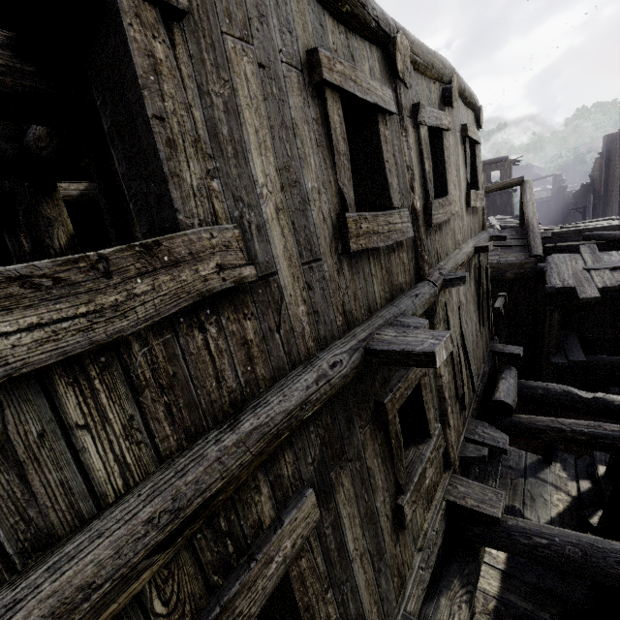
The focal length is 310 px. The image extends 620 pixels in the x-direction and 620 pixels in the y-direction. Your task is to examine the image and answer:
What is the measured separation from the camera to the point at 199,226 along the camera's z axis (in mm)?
1416

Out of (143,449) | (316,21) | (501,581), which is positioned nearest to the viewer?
(143,449)

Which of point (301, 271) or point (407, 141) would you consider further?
point (407, 141)

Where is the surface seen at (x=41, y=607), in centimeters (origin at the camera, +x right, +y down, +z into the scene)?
(-75, 83, 87)

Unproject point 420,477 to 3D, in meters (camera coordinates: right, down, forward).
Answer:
(1.19, 1.80, 3.34)

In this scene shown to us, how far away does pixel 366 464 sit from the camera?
262 centimetres

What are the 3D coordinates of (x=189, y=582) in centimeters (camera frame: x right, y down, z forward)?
(-52, 118, 134)

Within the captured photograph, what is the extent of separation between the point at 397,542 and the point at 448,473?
1.71m

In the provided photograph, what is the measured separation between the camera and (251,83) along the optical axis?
1.75 meters

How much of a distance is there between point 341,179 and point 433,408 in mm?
3082

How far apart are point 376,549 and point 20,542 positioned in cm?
265

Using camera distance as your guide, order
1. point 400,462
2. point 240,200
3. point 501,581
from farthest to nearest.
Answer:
point 501,581, point 400,462, point 240,200

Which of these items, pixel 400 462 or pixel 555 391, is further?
pixel 555 391

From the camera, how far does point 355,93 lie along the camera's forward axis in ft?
8.15

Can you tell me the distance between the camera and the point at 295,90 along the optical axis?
206 centimetres

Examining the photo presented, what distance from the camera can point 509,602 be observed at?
5.28m

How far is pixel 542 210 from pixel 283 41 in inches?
2368

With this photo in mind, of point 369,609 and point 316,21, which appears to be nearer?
point 316,21

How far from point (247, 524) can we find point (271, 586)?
34cm

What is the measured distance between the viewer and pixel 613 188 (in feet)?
100

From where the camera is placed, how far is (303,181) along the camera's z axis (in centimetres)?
209

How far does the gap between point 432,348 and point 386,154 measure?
2.03m

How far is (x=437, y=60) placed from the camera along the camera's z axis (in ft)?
13.8
